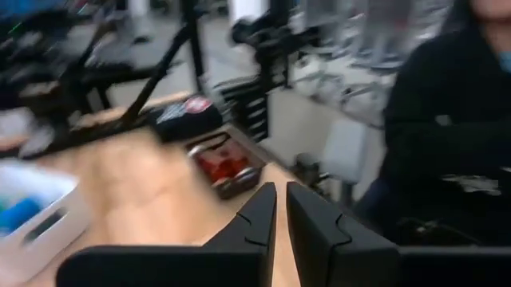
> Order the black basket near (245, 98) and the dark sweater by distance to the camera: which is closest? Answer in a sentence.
Between the dark sweater and the black basket near (245, 98), the nearer to the camera turns out to be the dark sweater.
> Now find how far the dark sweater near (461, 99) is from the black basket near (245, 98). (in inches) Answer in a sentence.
The 3D distance between the black basket near (245, 98) and the dark sweater near (461, 99) comes to 23.2 in.
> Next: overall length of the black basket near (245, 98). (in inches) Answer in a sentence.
The longest visible dimension of the black basket near (245, 98) is 9.7 in.
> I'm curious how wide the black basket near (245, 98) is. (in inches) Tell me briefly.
The black basket near (245, 98) has a width of 5.6 in.
